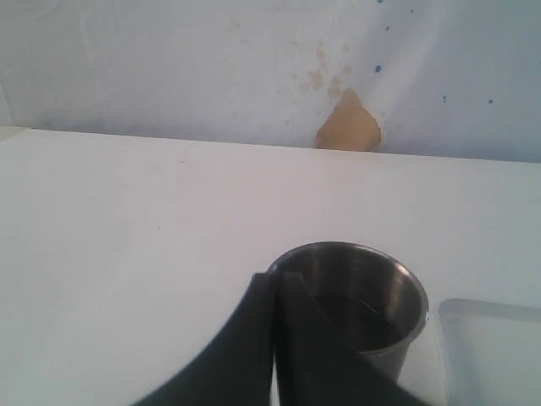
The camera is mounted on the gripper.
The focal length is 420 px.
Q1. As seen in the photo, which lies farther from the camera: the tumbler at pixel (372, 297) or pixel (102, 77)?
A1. My answer is pixel (102, 77).

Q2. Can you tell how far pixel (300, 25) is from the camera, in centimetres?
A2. Somewhere near 67.7 centimetres.

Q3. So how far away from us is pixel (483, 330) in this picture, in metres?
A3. Its depth is about 0.368 metres.

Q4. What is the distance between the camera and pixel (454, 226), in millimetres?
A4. The camera is 517 millimetres from pixel (454, 226).

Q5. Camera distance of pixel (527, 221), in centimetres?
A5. It's roughly 53.4 centimetres from the lens.

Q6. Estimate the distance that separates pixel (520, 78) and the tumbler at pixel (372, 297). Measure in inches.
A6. Straight line: 22.7 inches.

